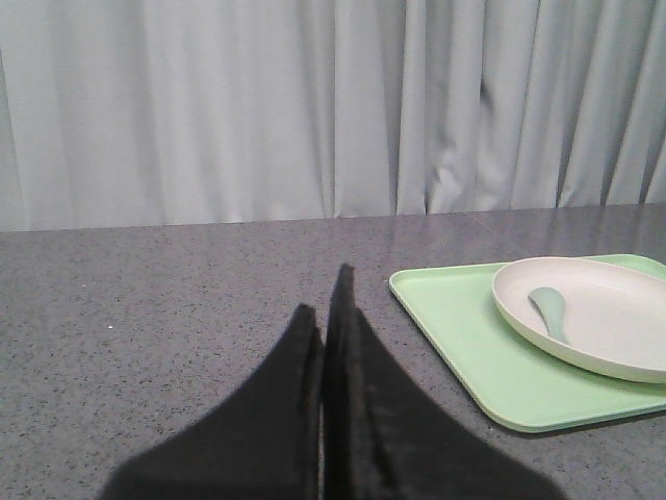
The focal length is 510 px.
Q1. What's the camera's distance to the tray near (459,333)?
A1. 508 mm

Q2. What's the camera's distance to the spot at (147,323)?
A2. 511 mm

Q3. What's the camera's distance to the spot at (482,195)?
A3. 893 mm

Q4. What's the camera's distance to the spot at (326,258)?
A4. 673 mm

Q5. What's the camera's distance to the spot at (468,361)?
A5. 466 mm

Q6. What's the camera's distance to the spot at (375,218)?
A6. 836 mm

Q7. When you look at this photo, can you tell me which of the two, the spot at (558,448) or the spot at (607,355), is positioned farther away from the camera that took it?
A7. the spot at (607,355)

